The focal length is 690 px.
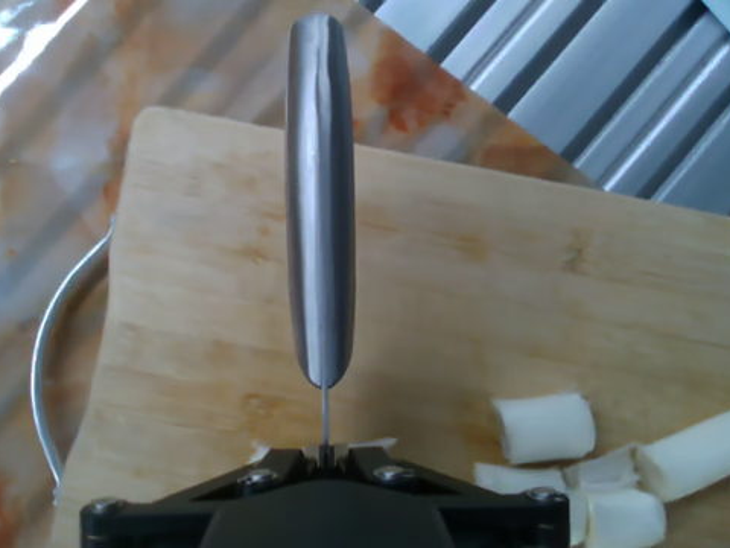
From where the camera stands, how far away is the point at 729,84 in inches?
13.37

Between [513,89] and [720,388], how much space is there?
0.166 metres

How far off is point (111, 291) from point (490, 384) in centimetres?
17.3

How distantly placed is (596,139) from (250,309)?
184 millimetres

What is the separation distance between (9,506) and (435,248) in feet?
0.743

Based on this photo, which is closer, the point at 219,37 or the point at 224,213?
the point at 224,213

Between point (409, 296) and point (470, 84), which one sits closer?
point (409, 296)

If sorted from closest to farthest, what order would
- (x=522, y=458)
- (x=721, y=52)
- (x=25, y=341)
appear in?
1. (x=522, y=458)
2. (x=25, y=341)
3. (x=721, y=52)

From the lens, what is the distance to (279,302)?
304 mm

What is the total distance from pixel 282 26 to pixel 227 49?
0.093 ft

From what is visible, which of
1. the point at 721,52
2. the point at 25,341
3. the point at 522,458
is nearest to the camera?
the point at 522,458

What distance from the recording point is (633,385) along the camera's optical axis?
0.311 m

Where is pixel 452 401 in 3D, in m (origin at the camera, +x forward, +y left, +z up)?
(0.307, -0.039, -0.056)

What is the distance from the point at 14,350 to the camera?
314 millimetres

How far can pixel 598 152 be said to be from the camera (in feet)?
1.099

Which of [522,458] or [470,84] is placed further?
[470,84]

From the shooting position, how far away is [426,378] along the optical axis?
30.6 centimetres

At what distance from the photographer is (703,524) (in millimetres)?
311

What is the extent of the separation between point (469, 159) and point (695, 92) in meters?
0.115

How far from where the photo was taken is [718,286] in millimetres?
315

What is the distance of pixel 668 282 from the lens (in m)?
0.313

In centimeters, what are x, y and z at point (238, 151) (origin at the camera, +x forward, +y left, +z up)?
(30.5, 5.7, 5.5)

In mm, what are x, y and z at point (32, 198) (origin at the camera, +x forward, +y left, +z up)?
(317, 156, 35)
